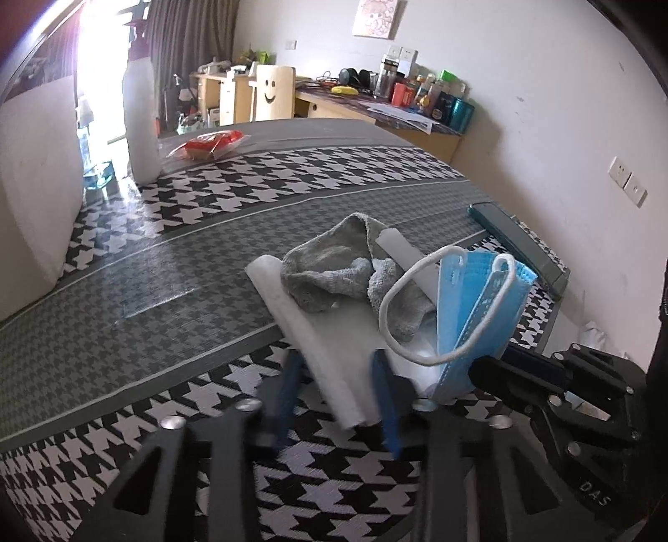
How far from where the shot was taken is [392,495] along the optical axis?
9.1cm

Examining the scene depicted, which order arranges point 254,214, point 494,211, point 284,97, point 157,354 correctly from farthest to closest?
1. point 284,97
2. point 494,211
3. point 254,214
4. point 157,354

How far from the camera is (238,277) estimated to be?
0.156 m

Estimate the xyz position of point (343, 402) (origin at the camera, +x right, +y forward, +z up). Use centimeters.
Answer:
(0.4, 11.2, -5.2)

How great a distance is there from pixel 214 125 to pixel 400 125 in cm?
202.7

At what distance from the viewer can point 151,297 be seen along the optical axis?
0.133 metres

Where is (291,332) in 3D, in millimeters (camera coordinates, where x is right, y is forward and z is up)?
(-23, 132, -22)

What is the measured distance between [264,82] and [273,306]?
117.3 cm

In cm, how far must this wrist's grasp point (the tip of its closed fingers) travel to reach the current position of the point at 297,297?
3.8

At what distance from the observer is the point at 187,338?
0.404 ft

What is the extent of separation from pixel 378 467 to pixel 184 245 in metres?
0.188

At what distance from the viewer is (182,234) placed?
0.171 m

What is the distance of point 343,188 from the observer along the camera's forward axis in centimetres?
25.4

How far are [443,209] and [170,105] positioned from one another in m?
3.170

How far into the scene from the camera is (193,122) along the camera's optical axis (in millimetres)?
1680

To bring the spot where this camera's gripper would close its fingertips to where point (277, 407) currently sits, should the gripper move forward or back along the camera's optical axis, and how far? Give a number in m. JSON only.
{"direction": "back", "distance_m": 0.053}

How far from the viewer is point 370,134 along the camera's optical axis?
431 mm

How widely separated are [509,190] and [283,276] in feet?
3.539

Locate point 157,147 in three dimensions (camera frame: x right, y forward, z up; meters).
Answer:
(-0.192, 0.196, 0.154)

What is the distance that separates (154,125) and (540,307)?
441mm

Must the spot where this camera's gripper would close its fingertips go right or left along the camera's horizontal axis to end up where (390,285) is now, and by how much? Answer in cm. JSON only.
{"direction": "right", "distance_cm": 3.1}

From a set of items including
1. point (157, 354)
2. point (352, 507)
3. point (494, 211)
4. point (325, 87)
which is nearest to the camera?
point (352, 507)

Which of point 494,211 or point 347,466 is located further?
point 494,211

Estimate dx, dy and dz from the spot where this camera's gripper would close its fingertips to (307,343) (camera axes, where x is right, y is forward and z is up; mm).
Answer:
(-14, -3, 8)

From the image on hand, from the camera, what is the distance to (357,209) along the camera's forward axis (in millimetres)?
233

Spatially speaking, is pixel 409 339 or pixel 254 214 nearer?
pixel 409 339

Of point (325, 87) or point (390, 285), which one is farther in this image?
point (325, 87)
